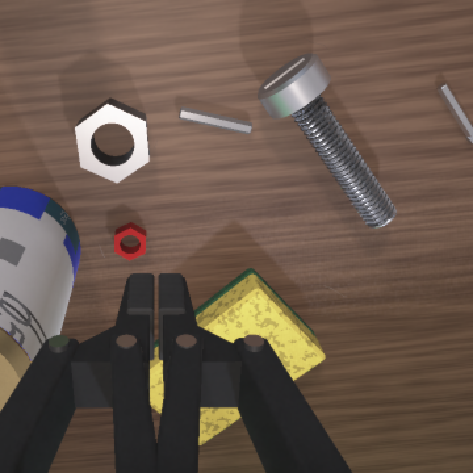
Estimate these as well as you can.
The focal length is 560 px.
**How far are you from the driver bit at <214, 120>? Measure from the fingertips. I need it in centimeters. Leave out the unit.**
12.9

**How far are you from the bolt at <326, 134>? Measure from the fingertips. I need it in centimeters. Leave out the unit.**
13.3

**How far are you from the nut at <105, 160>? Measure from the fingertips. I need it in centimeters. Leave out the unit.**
12.0

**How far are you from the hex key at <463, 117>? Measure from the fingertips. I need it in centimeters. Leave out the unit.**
19.4

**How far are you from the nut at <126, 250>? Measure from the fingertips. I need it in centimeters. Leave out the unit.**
13.2

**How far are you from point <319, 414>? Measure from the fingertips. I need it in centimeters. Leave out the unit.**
22.7

